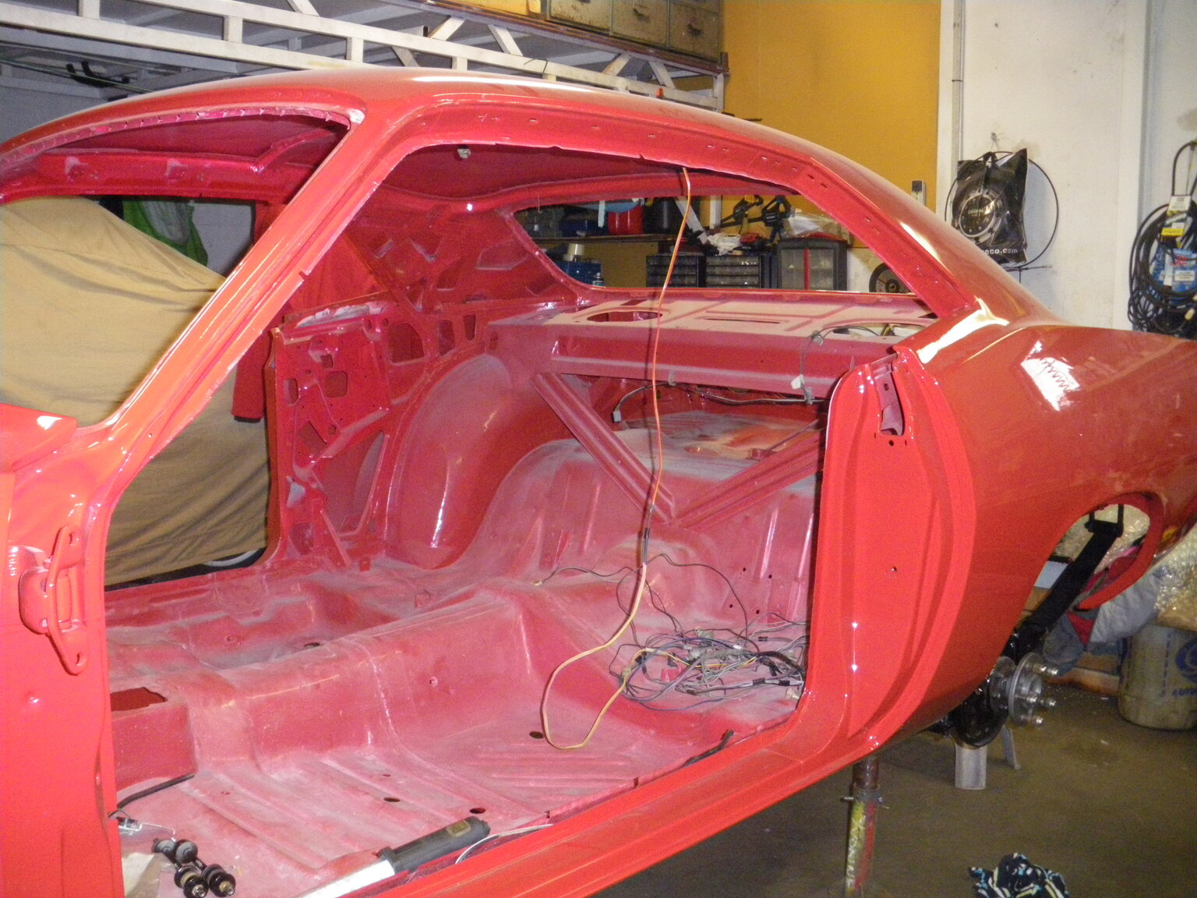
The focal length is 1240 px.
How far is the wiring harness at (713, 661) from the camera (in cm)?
210.0
